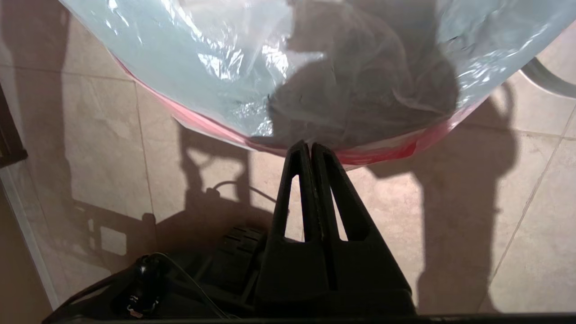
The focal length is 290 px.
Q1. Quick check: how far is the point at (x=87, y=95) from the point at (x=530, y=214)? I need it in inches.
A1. about 28.4in

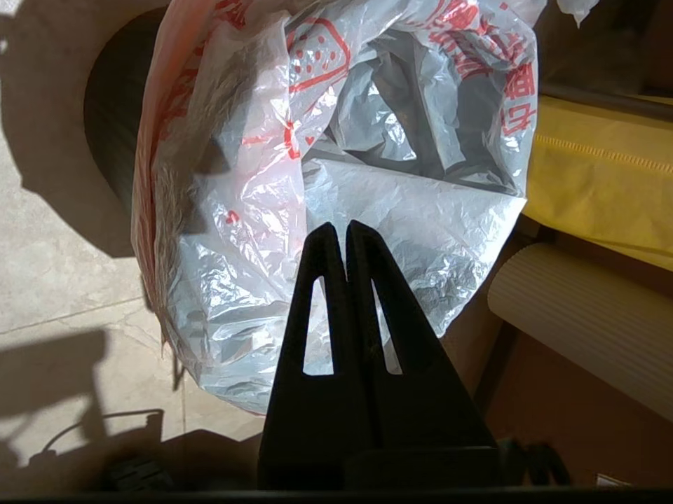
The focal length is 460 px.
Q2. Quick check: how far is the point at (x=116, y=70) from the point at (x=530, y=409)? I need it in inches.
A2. about 45.4in

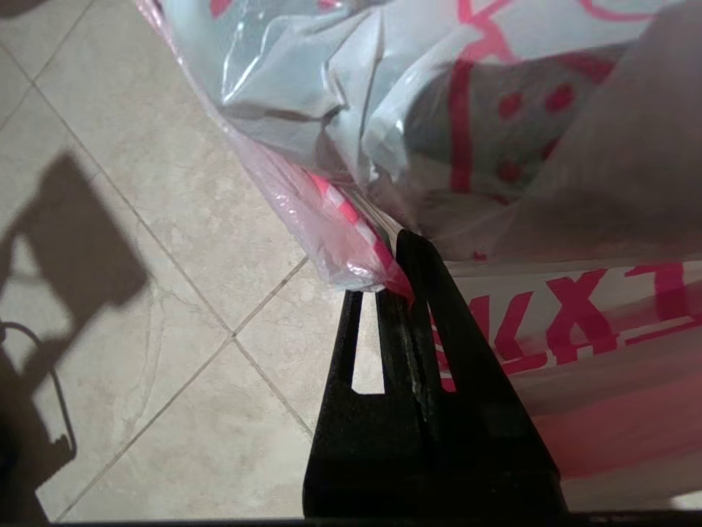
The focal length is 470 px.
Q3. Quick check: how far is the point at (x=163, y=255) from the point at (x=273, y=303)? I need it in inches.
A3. about 4.1in

